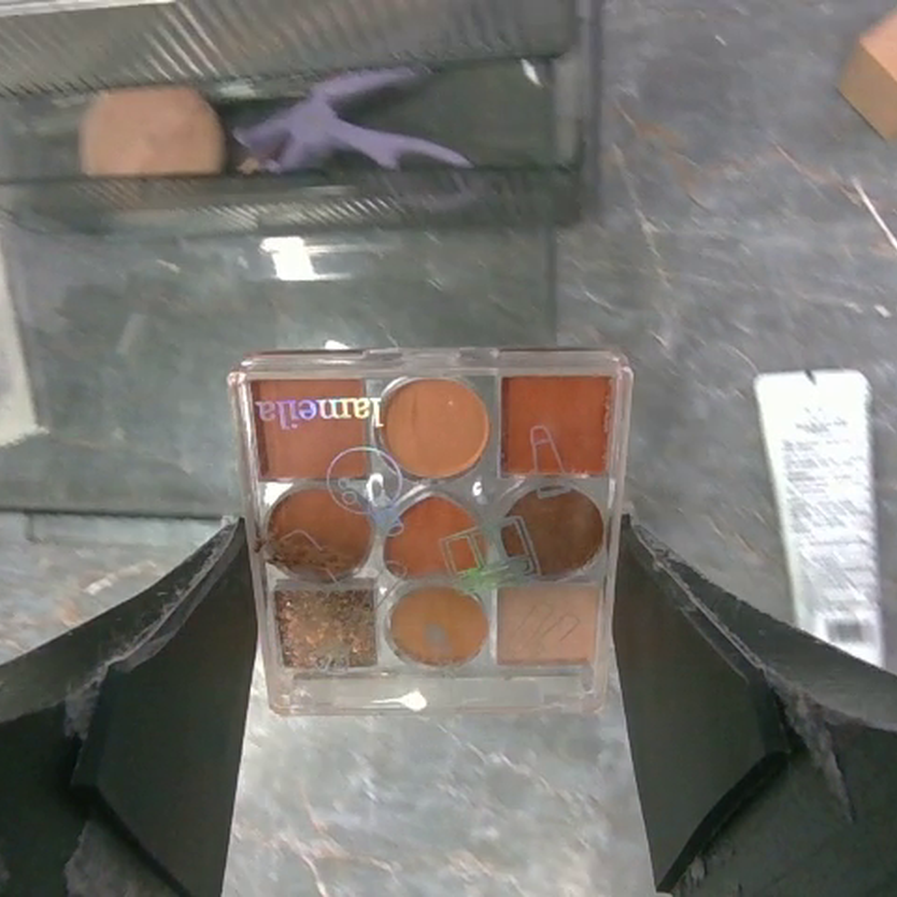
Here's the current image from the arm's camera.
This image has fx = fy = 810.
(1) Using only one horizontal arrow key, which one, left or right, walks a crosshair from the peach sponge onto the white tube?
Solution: right
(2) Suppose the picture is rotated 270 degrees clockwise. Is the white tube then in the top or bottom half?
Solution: top
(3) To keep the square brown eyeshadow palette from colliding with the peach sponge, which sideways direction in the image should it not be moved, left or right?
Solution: left
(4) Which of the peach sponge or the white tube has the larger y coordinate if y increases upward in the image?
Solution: the peach sponge
